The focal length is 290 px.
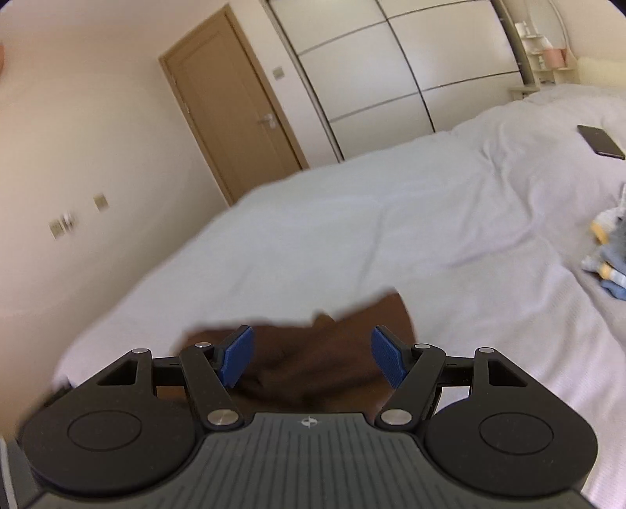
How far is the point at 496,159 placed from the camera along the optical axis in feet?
1.67

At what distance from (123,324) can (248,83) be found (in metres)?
2.23

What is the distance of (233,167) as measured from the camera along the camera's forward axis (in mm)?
2586

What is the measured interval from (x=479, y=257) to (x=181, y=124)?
285.3 cm

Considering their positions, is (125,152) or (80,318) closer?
(80,318)

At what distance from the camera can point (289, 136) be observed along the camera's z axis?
7.398 ft

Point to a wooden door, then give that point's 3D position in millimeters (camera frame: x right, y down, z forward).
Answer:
(231, 105), at (-738, -1459, 2212)

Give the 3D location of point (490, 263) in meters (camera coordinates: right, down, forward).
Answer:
(0.219, -0.007, 0.310)

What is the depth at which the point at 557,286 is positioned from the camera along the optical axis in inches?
8.73

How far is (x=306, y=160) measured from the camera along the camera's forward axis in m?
2.37

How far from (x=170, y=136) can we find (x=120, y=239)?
1.11 meters

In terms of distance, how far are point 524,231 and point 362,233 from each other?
1.021 feet

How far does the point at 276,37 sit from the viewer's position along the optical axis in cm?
178.4

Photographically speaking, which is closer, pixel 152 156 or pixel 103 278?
pixel 103 278

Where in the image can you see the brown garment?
(333, 360)

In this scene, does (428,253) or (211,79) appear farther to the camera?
(211,79)

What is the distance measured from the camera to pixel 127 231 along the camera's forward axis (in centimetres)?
180.6

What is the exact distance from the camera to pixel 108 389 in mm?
57

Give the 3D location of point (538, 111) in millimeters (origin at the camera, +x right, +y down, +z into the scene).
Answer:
(555, -389, 468)

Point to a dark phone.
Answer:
(601, 141)
